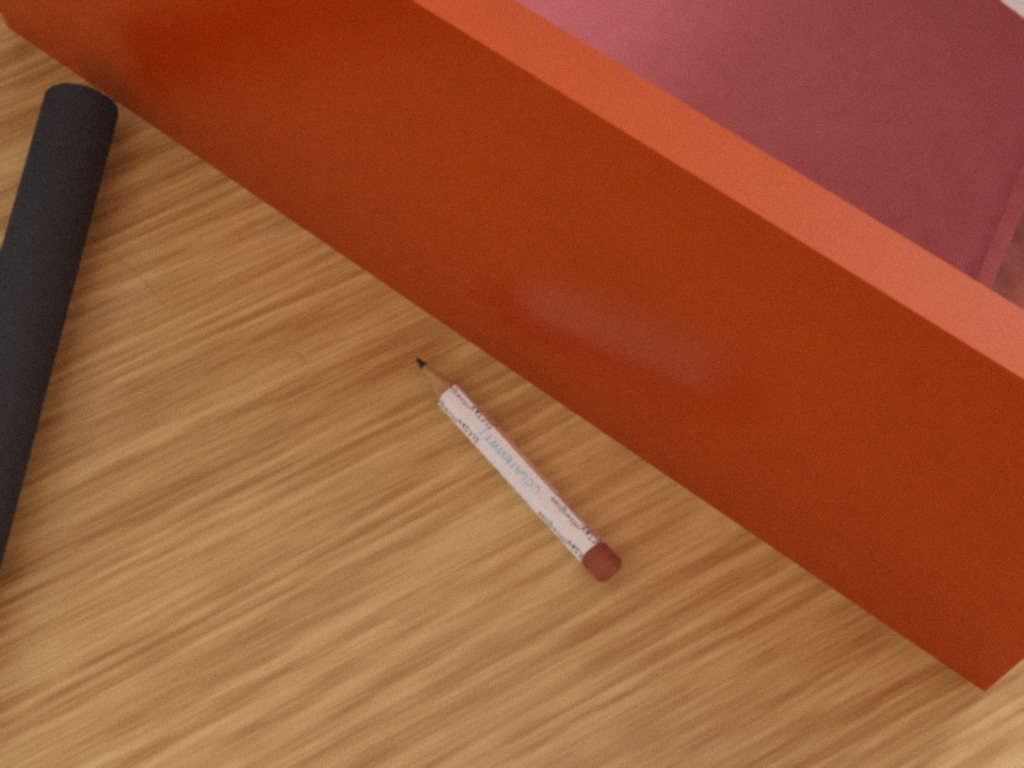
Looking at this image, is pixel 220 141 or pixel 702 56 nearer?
pixel 220 141

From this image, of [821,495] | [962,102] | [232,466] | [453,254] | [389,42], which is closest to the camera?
[389,42]

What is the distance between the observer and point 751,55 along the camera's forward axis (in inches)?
21.79

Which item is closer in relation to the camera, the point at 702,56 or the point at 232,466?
the point at 232,466

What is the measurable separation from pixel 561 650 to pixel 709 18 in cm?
23.2

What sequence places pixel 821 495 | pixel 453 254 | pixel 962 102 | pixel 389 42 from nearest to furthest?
pixel 389 42
pixel 821 495
pixel 453 254
pixel 962 102

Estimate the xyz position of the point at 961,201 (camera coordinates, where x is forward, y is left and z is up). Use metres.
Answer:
(0.529, -0.150, 0.061)

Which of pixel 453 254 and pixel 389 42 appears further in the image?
pixel 453 254

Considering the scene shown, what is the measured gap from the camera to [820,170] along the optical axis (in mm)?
534

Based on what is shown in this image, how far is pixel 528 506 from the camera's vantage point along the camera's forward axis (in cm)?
49.3

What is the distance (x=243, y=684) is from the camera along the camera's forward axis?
1.546 feet

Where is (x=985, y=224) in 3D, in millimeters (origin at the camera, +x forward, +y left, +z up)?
(526, -157, 53)

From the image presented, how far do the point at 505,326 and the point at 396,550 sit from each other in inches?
3.01

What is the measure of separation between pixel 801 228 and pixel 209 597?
0.232 metres

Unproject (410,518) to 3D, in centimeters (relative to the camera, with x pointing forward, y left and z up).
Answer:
(49.2, 3.1, -4.2)

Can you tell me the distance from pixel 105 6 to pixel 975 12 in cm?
29.8

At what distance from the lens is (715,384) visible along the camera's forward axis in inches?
16.58

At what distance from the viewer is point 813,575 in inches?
19.04

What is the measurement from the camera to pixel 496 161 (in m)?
0.401

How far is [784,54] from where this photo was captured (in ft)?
1.816

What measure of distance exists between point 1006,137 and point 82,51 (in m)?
0.315

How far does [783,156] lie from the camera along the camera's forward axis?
53.7 centimetres

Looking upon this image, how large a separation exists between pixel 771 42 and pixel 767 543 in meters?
0.182
